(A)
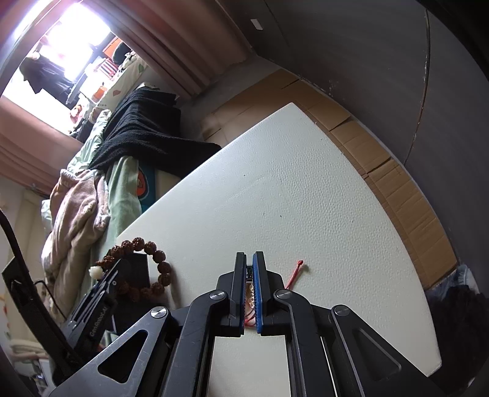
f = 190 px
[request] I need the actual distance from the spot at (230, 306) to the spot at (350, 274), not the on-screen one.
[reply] 11.2cm.
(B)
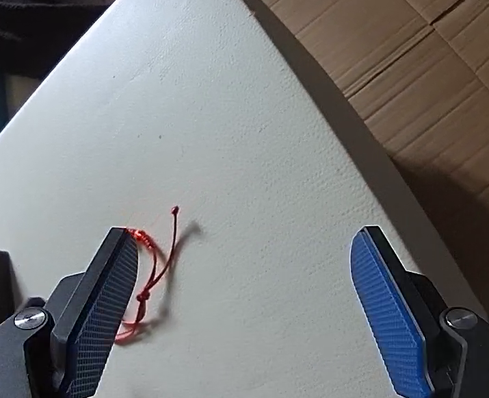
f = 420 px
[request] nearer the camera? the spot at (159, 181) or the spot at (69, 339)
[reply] The spot at (69, 339).
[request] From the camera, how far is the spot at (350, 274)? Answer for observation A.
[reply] 13.5cm.
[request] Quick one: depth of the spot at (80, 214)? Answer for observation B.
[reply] 28.5cm.
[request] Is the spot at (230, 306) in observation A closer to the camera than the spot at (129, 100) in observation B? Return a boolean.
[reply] True
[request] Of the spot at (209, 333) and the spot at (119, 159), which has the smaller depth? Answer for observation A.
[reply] The spot at (209, 333).
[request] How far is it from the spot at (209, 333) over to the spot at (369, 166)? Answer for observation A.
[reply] 70.0cm.
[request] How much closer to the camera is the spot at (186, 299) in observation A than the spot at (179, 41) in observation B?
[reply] 4.4cm.
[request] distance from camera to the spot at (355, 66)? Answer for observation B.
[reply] 65.9cm.
